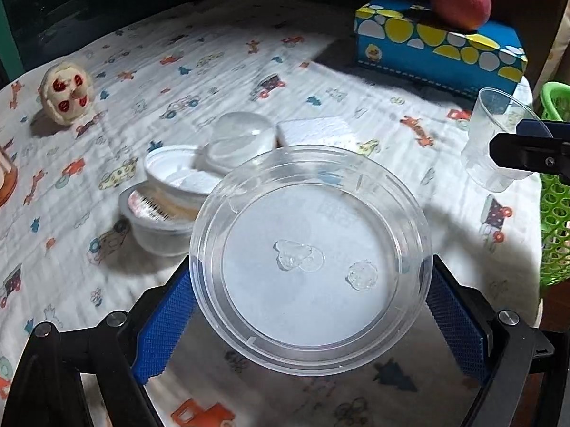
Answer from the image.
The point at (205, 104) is 0.0 cm above the work surface.
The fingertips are 6.4 cm off the work surface.
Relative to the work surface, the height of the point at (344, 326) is 7.1 cm.
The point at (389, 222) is 8.2 cm above the work surface.
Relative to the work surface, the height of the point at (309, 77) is 0.0 cm.
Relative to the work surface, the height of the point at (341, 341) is 7.0 cm.
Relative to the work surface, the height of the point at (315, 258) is 7.6 cm.
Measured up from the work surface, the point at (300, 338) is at 6.9 cm.
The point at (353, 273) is 7.5 cm above the work surface.
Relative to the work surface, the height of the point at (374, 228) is 8.0 cm.
